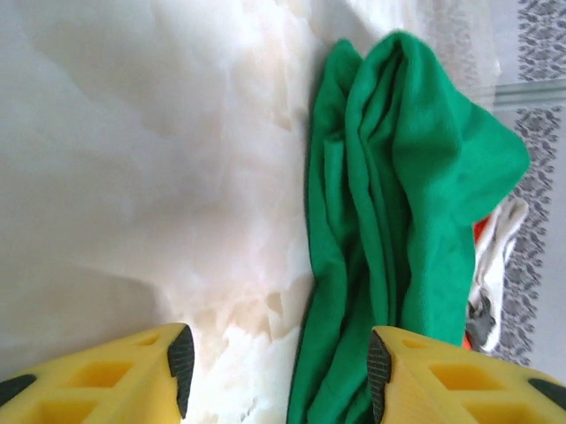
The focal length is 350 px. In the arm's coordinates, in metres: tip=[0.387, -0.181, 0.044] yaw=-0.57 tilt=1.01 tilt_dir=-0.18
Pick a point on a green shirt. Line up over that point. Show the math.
Green shirt: pixel (398, 177)
Spot straight below the gripper: (205, 316)
Error right in the image ≈ 0.063 m
Error up in the image ≈ 0.044 m
Image right, in the arm's axes = (cos(yaw), sin(yaw)) = (cos(-0.57), sin(-0.57)) = (0.842, -0.540)
Image up, in the arm's axes = (-sin(yaw), cos(yaw)) = (0.540, 0.842)
Move = error right × image right + error up × image up = 0.063 × (0.842, -0.540) + 0.044 × (0.540, 0.842) = (0.077, 0.003) m
Goal = tip + move = (0.387, -0.181) + (0.077, 0.003) = (0.464, -0.178) m
Distance to move = √(0.077² + 0.003²) = 0.077 m
Already lined up (within 0.02 m)? 0.077 ≥ 0.02, so no
